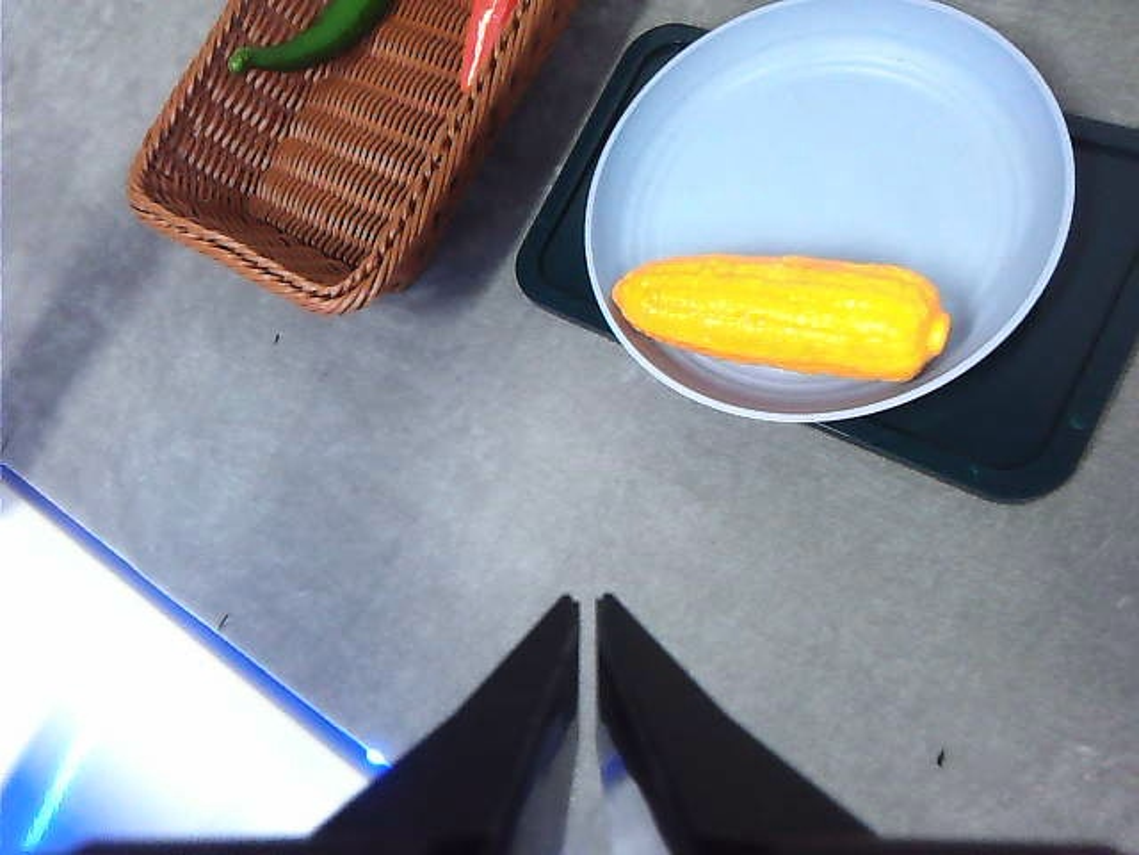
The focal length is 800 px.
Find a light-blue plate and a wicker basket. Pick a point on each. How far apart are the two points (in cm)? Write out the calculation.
Light-blue plate: at (828, 129), depth ≈ 36.9 cm
Wicker basket: at (317, 179), depth ≈ 46.2 cm
Offset across the image ≈ 26.5 cm
Depth offset = 46.2 − 36.9 = 9.3 cm
Distance = √(offset across the image² + depth offset²) = √(26.5² + 9.3²) = 28.1 cm
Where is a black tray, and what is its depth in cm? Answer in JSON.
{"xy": [1002, 431], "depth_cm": 31.5}
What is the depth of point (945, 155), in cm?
34.5
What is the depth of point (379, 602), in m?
0.394
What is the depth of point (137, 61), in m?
0.567
